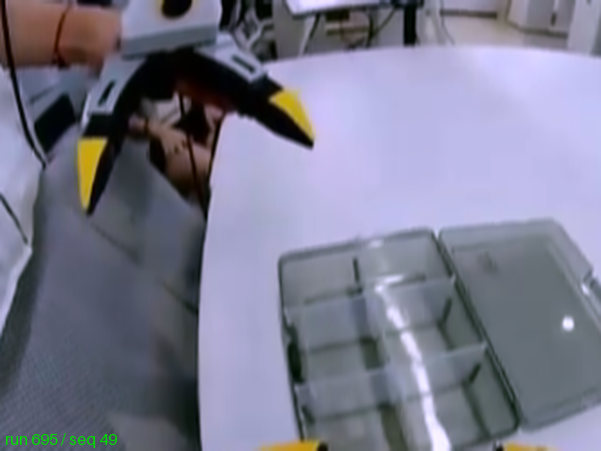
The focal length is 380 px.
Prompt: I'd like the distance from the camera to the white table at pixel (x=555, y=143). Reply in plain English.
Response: In this image, the depth of the white table at pixel (x=555, y=143) is roughly 426 mm.

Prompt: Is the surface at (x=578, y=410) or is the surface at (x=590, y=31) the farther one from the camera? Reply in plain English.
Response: Checking the surface at (x=578, y=410) against the surface at (x=590, y=31), the farther from the camera turns out to be the surface at (x=590, y=31).

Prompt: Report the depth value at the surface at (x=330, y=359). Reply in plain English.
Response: The estimated depth of the surface at (x=330, y=359) from the camera is 258 mm.

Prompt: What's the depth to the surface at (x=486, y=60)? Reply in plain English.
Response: The distance from the camera to the surface at (x=486, y=60) is 689 mm.

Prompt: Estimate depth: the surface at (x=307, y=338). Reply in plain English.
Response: The surface at (x=307, y=338) sits 260 mm from the camera.

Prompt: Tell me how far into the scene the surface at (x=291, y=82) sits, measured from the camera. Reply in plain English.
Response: The range from the camera to the surface at (x=291, y=82) is 675 mm.

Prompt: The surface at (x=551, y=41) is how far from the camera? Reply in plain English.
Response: The surface at (x=551, y=41) appears at a camera distance of 3361 mm.

